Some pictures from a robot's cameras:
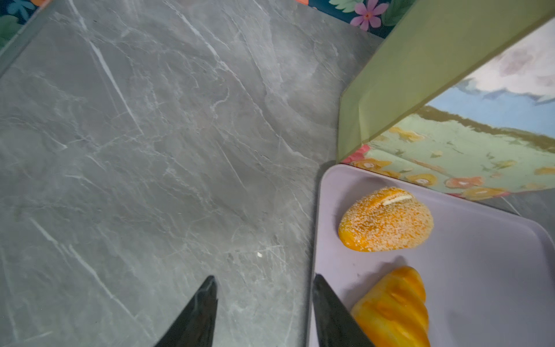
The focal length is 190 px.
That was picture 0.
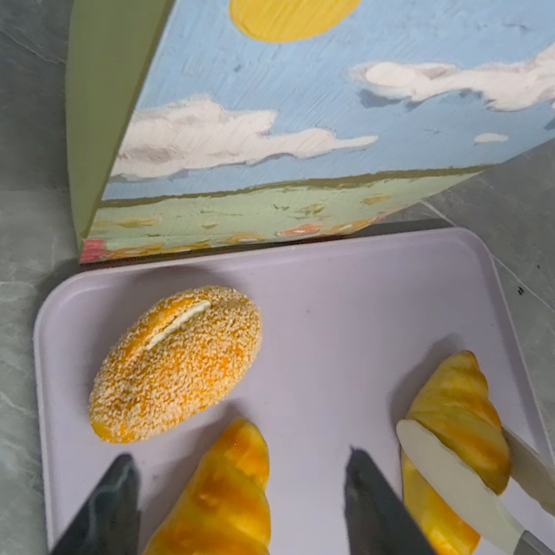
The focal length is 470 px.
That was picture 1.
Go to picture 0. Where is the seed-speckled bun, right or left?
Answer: Right
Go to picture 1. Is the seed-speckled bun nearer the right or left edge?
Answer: Left
